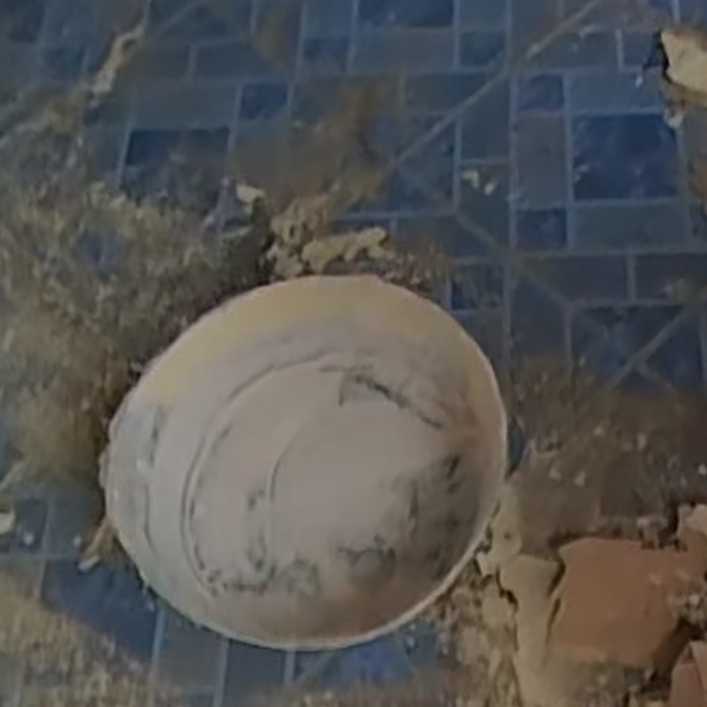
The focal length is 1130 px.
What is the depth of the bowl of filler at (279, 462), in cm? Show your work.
Opposite edges: (100, 465), (507, 462)
Physical span: about 20.5 cm
Span in pixels = sqrt((507 - 100)^2 + (465 - 462)^2) = 407 px
Distance from the camera = focal length * physical span / span in pixels = 1130 * 20.5 / 407 = 56.9 cm
